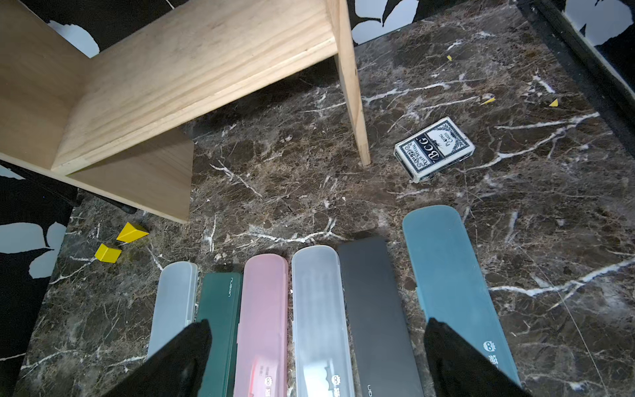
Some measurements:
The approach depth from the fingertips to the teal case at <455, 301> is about 13.2 cm.
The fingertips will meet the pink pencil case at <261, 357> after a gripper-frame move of 7.7 cm left, 23.7 cm down and 13.0 cm forward.
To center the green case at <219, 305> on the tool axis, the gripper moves 15.5 cm left and 20.7 cm down.
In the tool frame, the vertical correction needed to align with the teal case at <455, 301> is 13.1 cm down.
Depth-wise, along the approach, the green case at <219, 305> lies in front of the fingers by 18.9 cm.
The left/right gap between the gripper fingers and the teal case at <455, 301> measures 17.0 cm right.
